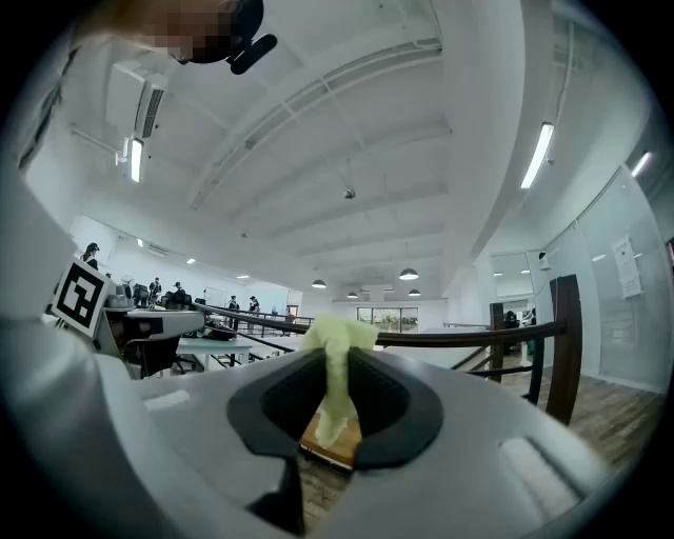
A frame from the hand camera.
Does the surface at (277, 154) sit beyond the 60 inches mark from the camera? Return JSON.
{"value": true}

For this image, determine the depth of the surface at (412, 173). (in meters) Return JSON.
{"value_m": 2.757}

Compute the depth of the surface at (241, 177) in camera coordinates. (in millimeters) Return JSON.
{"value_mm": 2951}

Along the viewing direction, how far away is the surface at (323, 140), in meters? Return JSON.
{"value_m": 2.270}

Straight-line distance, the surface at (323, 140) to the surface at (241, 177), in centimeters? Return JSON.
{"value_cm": 199.9}

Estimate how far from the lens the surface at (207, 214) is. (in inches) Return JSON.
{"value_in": 158.7}

